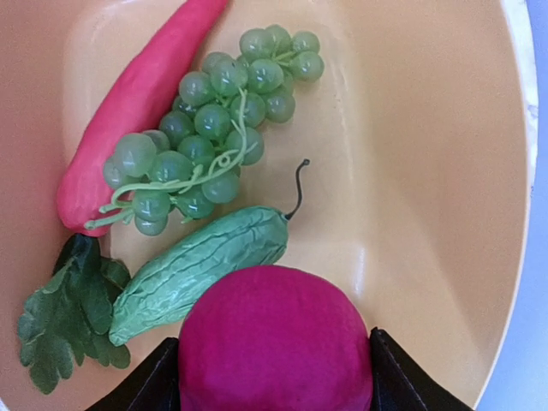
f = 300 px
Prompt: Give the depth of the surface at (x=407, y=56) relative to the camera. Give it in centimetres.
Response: 12 centimetres.

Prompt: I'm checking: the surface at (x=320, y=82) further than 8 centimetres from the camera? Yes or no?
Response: yes

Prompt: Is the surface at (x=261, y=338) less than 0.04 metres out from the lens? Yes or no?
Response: no

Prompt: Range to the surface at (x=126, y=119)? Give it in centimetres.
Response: Depth: 13 centimetres.

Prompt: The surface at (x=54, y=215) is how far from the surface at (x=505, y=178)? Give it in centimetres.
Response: It comes to 21 centimetres.

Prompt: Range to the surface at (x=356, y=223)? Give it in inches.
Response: Roughly 7 inches from the viewpoint.

